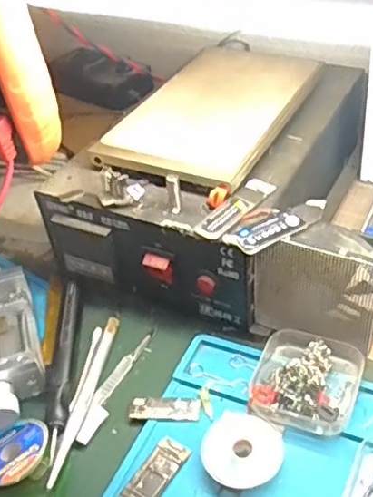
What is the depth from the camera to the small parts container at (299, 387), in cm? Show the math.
Edges: (254, 369), (357, 396)
True size across the line of sight ≈ 6.6 cm
Apparent size = √((357 - 254)² + (396 - 369)²) = 106 px
Focal length ≈ 600 px
Depth = focal length × true size / apparent size = 600 × 6.6 / 106 = 37.4 cm
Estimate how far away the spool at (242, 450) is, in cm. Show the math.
Edges: (200, 450), (284, 450)
True size across the line of sight ≈ 4.9 cm
Apparent size = 284 - 200 = 84 px
Depth = focal length × true size / apparent size = 600 × 4.9 / 84 = 35.0 cm
